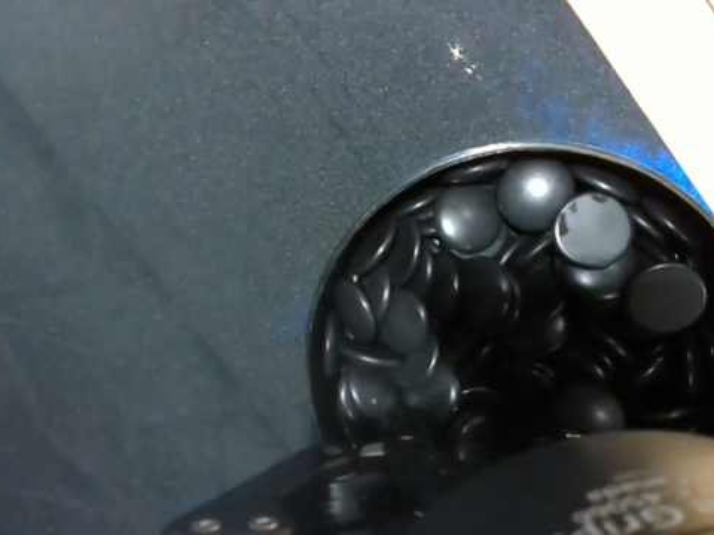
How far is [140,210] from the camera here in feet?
0.842

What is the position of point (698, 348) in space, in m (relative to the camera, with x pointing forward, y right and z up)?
(0.190, 0.096, -0.023)

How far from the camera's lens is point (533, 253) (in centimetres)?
19.6

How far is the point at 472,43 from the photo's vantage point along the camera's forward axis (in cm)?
23.1

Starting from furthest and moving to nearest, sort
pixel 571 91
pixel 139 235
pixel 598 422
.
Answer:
pixel 139 235, pixel 571 91, pixel 598 422

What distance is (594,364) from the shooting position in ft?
0.650

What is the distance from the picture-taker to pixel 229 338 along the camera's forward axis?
0.851 ft

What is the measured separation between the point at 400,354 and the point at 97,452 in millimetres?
145

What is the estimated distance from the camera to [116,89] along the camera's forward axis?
251mm

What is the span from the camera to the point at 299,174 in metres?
0.246

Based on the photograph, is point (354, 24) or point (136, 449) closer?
point (354, 24)

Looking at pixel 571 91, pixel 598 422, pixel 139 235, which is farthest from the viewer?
pixel 139 235

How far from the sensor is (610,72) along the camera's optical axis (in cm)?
22.6

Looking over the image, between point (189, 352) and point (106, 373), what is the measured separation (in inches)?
1.44

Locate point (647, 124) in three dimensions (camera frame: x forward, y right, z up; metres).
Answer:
(0.227, 0.097, 0.048)

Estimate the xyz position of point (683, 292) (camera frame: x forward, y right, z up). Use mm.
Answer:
(186, 89, -7)

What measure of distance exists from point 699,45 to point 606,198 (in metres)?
0.076

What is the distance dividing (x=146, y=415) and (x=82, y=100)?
125mm

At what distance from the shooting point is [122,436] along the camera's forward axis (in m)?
0.272

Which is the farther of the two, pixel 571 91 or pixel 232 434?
pixel 232 434

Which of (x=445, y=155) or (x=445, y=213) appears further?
(x=445, y=155)

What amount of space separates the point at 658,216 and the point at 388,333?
0.083m
